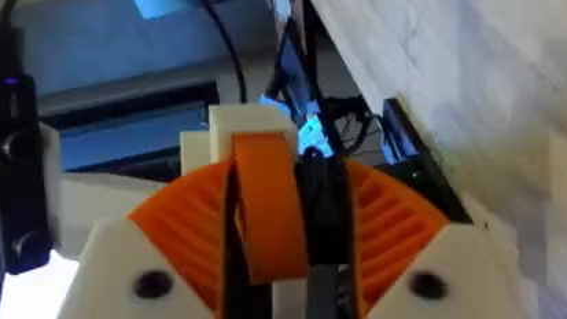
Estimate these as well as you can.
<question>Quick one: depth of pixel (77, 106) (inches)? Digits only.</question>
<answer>161.7</answer>
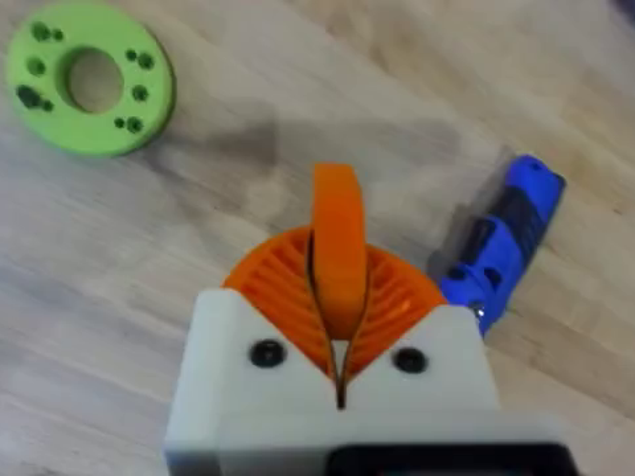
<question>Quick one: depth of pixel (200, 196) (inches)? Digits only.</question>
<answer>13.2</answer>
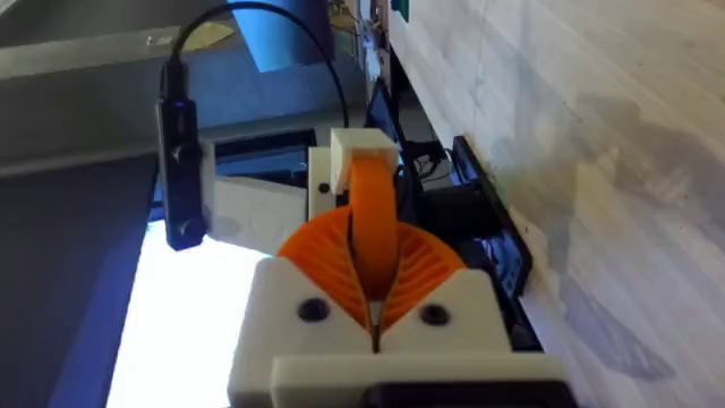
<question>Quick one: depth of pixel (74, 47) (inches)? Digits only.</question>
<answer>152.9</answer>
